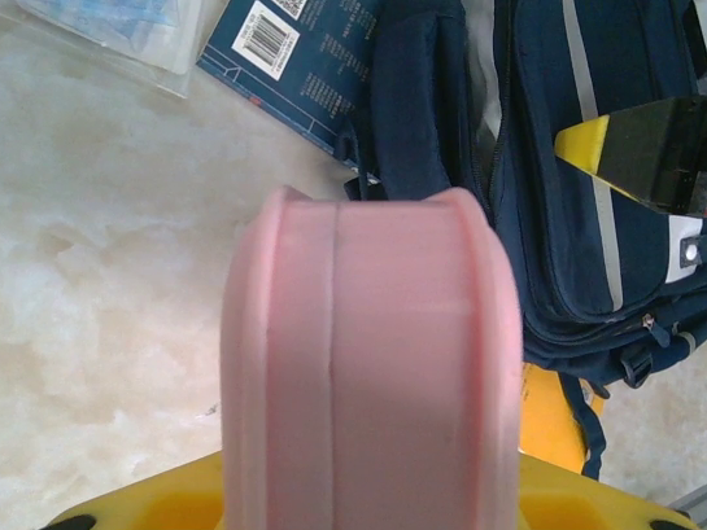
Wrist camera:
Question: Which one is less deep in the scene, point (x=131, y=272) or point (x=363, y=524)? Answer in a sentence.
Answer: Of point (x=131, y=272) and point (x=363, y=524), the one in front from the camera's view is point (x=363, y=524).

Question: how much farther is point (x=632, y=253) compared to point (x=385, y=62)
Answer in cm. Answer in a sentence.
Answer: The depth of point (x=632, y=253) exceeds that of point (x=385, y=62) by 7.8 centimetres.

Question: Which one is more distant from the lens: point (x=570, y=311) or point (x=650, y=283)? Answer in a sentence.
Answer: Comparing how far point (x=570, y=311) and point (x=650, y=283) are from the camera, the farther is point (x=650, y=283).

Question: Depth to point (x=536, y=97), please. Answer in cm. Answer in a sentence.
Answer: From the viewpoint of this photo, point (x=536, y=97) is 30.2 centimetres away.

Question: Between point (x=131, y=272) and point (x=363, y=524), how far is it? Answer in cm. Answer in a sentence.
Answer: The distance from point (x=363, y=524) to point (x=131, y=272) is 23.0 centimetres.

